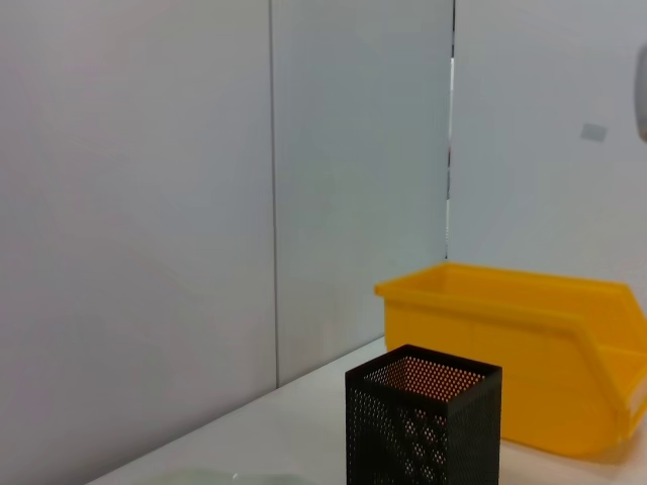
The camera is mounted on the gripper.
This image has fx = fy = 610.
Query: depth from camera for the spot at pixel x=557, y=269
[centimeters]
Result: Around 85.7 centimeters
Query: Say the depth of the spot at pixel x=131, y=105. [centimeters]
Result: Around 47.5 centimeters
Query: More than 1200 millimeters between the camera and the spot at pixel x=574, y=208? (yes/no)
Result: No
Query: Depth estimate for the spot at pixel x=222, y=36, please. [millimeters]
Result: Around 540 millimeters
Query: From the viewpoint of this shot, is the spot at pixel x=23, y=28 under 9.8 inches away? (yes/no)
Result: No
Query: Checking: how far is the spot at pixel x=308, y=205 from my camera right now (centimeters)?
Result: Around 65.5 centimeters
